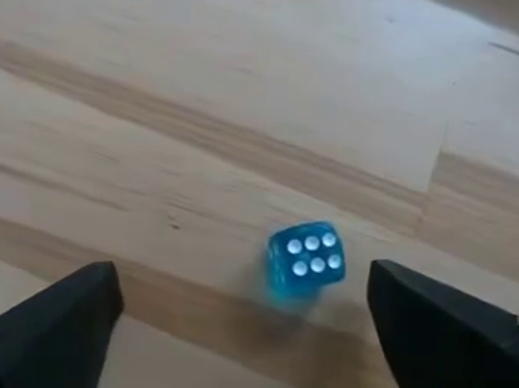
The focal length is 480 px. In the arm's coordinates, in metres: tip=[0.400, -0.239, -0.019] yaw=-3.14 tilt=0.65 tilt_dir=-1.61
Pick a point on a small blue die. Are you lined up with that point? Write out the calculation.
Small blue die: pixel (304, 248)
Spot straight below the gripper: (250, 274)
Error right in the picture ≈ 0.008 m
Error up in the picture ≈ 0.004 m
Picture right, in the arm's axes = (cos(yaw), sin(yaw)) = (cos(-3.14), sin(-3.14)) = (-1.000, -0.002)
Picture up, in the arm's axes = (-sin(yaw), cos(yaw)) = (0.002, -1.000)
Move = error right × picture right + error up × picture up = 0.008 × (-1.000, -0.002) + 0.004 × (0.002, -1.000) = (-0.008, -0.004) m
New position = tip + move = (0.400, -0.239) + (-0.008, -0.004) = (0.392, -0.243) m
Distance to move = √((-0.008)² + (-0.004)²) = 0.009 m
Lined up (within 0.02 m)? 0.009 < 0.02, so yes
